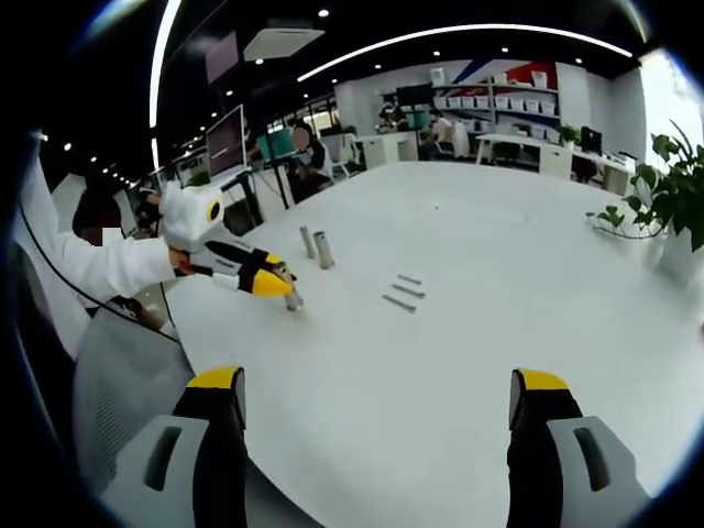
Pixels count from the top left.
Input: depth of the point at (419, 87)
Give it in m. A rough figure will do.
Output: 2.94 m
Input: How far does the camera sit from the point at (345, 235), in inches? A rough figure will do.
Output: 20 in
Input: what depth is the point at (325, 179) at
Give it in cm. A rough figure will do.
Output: 239 cm
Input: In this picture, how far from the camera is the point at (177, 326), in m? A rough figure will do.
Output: 0.33 m
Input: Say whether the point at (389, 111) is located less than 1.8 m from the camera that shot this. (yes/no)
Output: no
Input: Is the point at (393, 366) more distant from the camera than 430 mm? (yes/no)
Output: no
